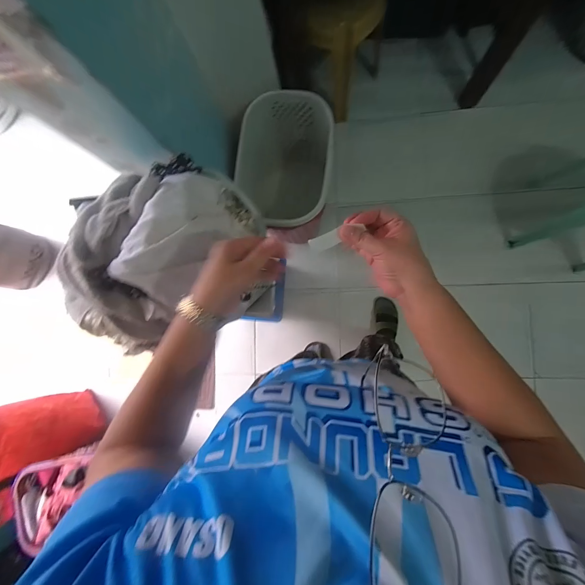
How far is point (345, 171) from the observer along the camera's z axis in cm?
159.1

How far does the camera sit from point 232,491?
193 mm

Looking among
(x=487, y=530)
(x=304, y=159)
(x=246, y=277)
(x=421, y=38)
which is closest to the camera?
(x=487, y=530)

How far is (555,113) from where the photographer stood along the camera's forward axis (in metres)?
1.01

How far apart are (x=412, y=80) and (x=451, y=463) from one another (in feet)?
5.35

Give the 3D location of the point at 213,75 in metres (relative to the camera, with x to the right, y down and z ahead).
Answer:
(-0.222, -0.611, 0.807)

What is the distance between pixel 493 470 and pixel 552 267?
1302 millimetres

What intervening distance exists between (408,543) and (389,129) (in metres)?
1.65

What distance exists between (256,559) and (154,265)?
451 mm

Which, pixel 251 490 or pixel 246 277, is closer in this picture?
pixel 251 490

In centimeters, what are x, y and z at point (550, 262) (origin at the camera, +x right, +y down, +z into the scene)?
(102.2, -12.0, 113.2)

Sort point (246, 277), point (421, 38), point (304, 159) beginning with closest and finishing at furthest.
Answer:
point (246, 277), point (304, 159), point (421, 38)

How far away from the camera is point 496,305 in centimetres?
128.4

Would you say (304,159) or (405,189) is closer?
(304,159)

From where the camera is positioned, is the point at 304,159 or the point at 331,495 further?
the point at 304,159

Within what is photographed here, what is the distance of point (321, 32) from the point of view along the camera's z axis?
2.908ft

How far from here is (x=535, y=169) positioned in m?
1.10

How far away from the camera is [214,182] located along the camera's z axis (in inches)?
24.13

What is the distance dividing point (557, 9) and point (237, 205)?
1217 millimetres

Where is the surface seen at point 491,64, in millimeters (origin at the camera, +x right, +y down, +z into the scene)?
(755, -865, 1084)

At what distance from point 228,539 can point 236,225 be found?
20.16 inches

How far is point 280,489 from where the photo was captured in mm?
193

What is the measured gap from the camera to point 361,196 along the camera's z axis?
5.266 ft
